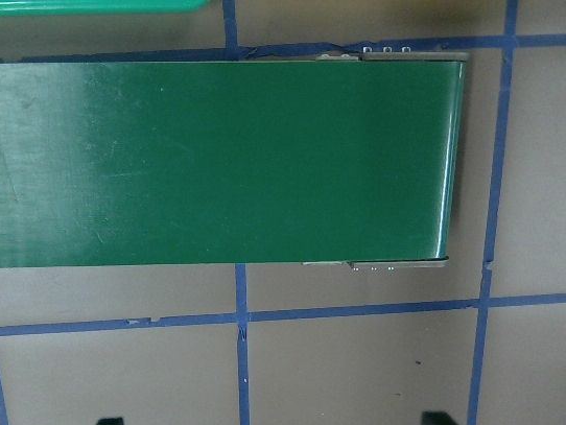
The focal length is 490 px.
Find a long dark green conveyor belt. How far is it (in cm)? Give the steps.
Location: (51, 164)
Endpoints: (179, 63), (182, 262)
Apparent size = sqrt((182 - 179)^2 + (262 - 63)^2) = 199 px
True size: about 14.6 cm
Distance = focal length * true size / apparent size = 490 * 14.6 / 199 = 35.9 cm
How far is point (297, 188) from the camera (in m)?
0.369
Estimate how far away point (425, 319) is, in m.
0.479
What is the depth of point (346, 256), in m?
0.381
